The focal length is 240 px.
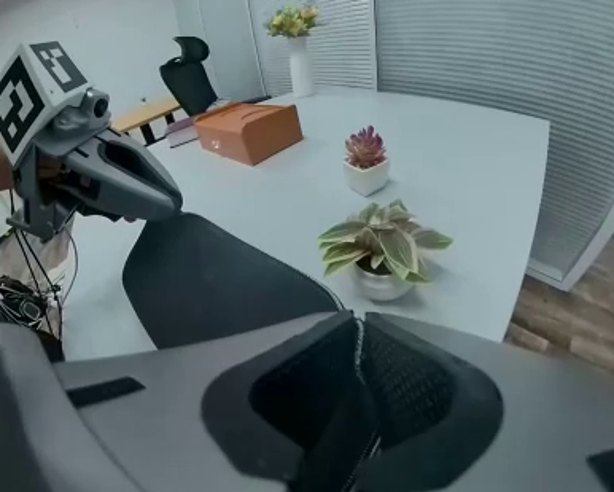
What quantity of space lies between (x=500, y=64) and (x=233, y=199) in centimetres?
91.1

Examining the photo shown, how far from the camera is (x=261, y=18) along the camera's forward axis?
1.20 metres

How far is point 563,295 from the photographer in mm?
718

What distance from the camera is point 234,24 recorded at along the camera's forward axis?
1.45 metres

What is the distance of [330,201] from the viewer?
0.33 m

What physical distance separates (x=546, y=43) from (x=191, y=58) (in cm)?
171.1

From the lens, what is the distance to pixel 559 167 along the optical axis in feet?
1.71

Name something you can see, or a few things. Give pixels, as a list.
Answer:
- mat (204, 274)

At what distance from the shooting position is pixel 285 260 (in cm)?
27.0

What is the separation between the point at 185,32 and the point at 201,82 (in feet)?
7.06

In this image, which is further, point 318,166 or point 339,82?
point 339,82

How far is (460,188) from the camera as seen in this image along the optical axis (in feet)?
0.92

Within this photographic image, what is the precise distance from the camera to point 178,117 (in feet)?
8.73

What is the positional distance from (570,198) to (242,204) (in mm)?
1070

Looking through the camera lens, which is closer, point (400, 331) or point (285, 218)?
point (400, 331)

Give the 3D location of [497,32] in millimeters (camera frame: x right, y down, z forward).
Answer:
(586, -674, 415)

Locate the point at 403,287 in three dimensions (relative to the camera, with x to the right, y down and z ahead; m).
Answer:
(0.074, 0.035, 0.181)

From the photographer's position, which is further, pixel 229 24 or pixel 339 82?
pixel 229 24
